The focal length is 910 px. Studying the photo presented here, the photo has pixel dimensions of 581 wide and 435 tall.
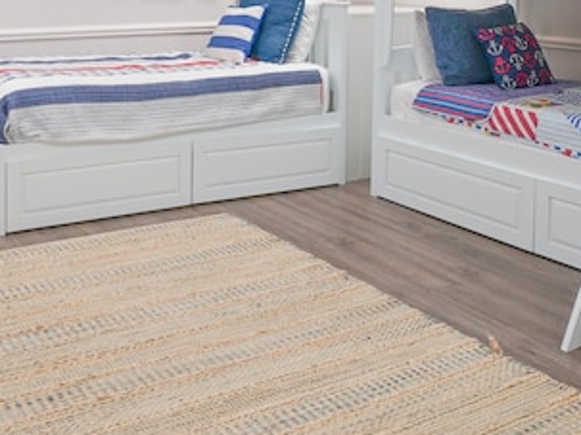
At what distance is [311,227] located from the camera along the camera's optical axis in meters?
4.16

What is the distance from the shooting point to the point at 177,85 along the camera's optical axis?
14.2 feet

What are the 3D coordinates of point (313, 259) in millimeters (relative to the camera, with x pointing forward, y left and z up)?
(3634, -92, -166)

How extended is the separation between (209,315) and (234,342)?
0.24 meters

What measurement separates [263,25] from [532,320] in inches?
102

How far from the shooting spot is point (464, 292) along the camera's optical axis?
3324mm

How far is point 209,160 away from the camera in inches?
178

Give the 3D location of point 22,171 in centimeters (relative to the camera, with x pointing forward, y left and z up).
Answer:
(402, 118, 20)

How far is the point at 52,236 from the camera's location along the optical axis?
4.01 m

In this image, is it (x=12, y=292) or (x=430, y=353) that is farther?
(x=12, y=292)

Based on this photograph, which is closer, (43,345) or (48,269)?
(43,345)

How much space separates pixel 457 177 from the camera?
4.12 metres

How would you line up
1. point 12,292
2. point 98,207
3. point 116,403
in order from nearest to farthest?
point 116,403 < point 12,292 < point 98,207

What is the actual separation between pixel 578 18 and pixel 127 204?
8.22ft

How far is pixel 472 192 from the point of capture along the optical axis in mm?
4032

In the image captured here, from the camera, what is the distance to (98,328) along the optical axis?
9.66 ft

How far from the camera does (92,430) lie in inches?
90.6

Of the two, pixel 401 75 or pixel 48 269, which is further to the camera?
pixel 401 75

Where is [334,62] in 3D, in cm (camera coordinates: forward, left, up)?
(486, -24, 83)

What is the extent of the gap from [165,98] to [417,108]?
3.92ft

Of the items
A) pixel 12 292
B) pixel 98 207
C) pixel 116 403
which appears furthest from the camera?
pixel 98 207

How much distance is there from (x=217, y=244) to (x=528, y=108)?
55.8 inches

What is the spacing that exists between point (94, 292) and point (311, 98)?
1.92 meters
